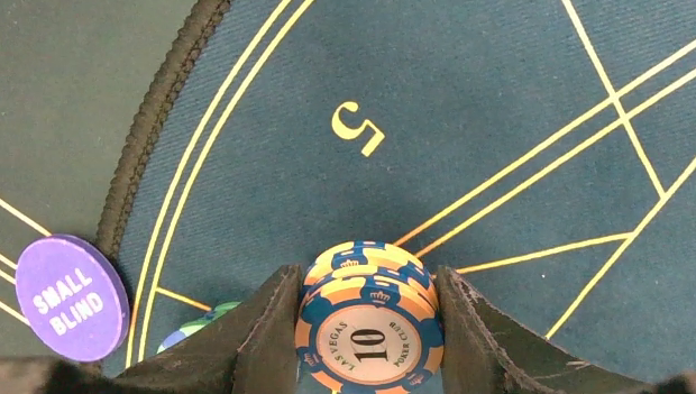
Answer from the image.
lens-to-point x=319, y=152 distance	153 millimeters
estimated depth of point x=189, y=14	150 millimeters
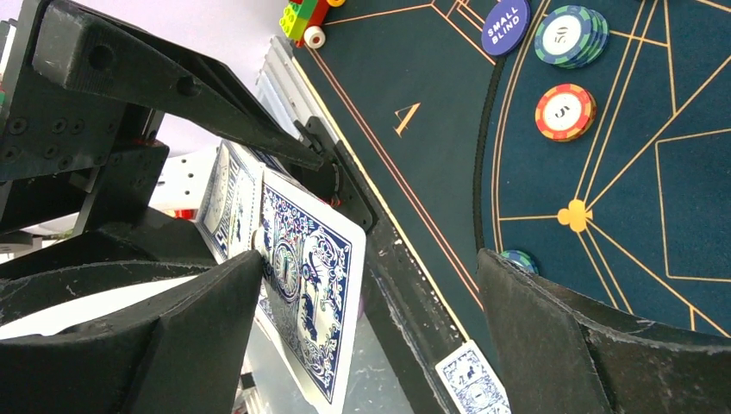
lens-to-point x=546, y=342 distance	89 millimeters
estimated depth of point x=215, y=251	191 millimeters
